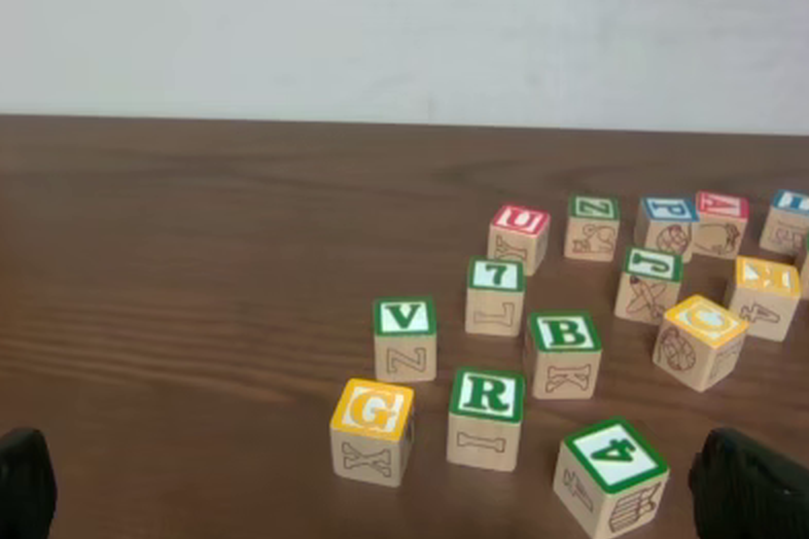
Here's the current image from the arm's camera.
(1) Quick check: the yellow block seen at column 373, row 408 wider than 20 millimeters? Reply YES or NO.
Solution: YES.
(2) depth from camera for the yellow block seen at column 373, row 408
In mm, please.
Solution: About 284 millimeters.
